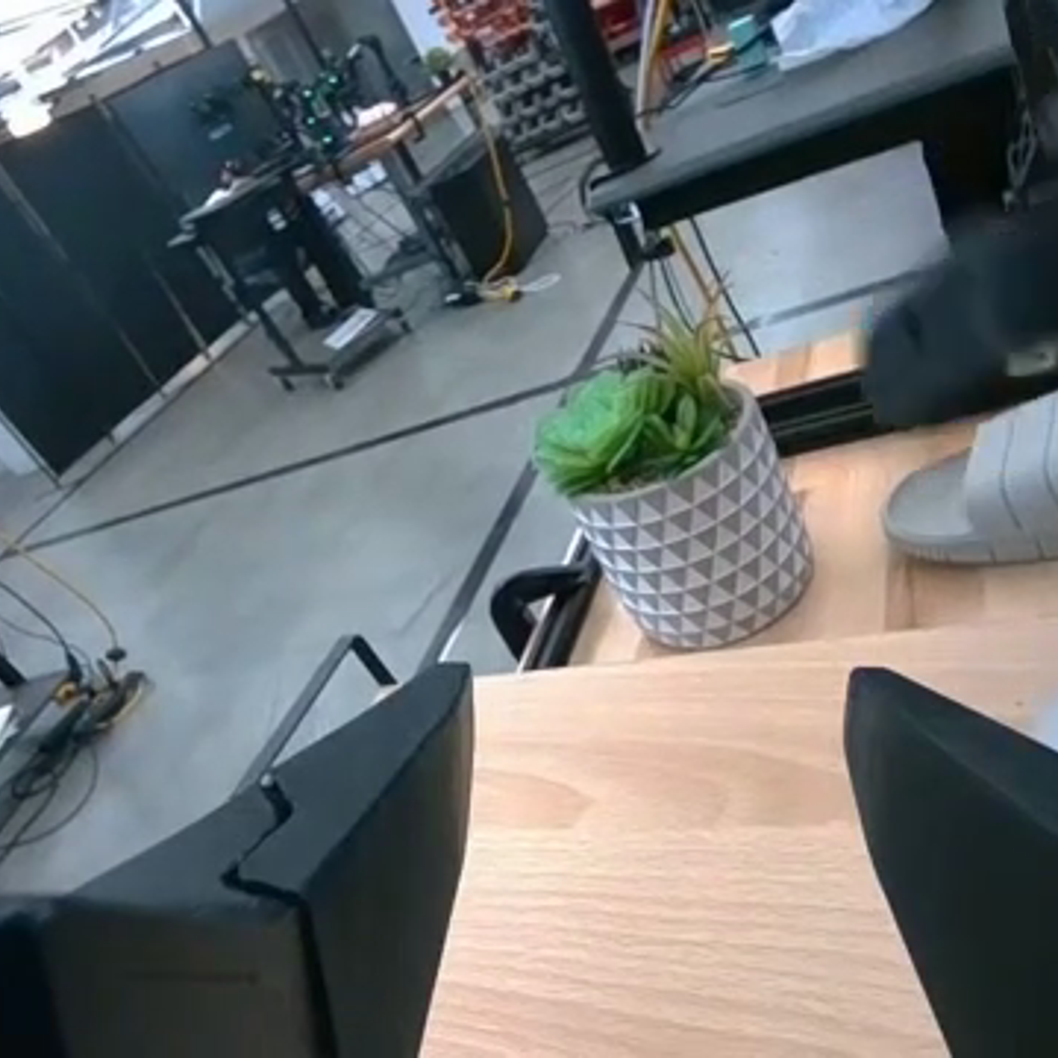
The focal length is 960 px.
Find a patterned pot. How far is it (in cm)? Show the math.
Pixel: (700, 539)
Endpoints: (622, 598), (786, 480)
Size in pixels = sqrt((786 - 622)^2 + (598 - 480)^2) = 202 px
Physical size: about 12.4 cm
Distance = focal length * physical size / size in pixels = 960 * 12.4 / 202 = 58.9 cm
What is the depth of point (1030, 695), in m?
0.364
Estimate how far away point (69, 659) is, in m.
3.024
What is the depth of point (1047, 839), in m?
0.068
